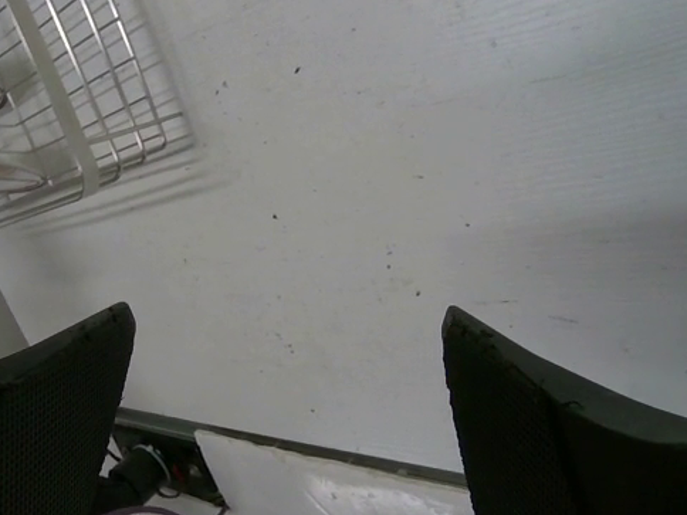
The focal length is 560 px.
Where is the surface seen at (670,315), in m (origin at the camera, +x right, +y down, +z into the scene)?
(0.180, 0.032, 0.315)

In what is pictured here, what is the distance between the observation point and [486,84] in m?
0.31

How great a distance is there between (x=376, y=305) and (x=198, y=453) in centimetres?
37.0

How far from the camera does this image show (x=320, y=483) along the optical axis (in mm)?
554

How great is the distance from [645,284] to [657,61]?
0.12 meters

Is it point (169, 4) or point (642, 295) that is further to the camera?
point (169, 4)

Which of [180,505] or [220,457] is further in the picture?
[180,505]

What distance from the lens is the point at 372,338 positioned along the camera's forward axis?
438 mm

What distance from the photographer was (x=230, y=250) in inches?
18.96

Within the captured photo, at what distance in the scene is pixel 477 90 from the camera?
316 mm

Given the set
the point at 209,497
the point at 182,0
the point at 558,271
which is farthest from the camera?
the point at 209,497

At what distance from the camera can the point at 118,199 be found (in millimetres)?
535

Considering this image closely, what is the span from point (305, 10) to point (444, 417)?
31.0cm

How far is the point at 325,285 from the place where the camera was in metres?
0.44

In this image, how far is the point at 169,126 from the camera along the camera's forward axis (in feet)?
1.49

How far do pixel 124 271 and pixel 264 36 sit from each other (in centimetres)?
32.7

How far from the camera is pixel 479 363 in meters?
0.12

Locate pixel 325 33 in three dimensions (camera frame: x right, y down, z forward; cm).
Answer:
(-1.1, -14.1, 34.8)

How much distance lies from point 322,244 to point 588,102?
0.678ft

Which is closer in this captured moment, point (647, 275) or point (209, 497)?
point (647, 275)

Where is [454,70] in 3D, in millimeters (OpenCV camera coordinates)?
(63, -106, 317)

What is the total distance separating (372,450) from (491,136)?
303mm

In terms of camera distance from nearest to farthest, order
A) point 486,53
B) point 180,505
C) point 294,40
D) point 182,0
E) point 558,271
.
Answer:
point 486,53, point 558,271, point 294,40, point 182,0, point 180,505
